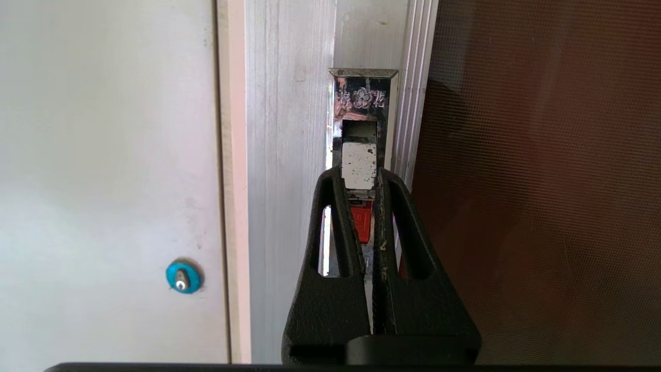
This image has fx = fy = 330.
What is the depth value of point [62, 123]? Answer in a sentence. Seen from the camera, point [62, 123] lies at a depth of 427 mm.
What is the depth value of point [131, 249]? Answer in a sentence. Seen from the camera, point [131, 249] lies at a depth of 469 mm.
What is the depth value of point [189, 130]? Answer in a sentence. Seen from the camera, point [189, 130] lies at a depth of 407 mm.
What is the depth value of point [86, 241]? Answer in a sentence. Seen from the camera, point [86, 241] lies at a depth of 475 mm.
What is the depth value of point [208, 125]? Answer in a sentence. Seen from the camera, point [208, 125] lies at a depth of 402 mm.
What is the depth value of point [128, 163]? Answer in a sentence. Seen from the camera, point [128, 163] lies at a depth of 431 mm.
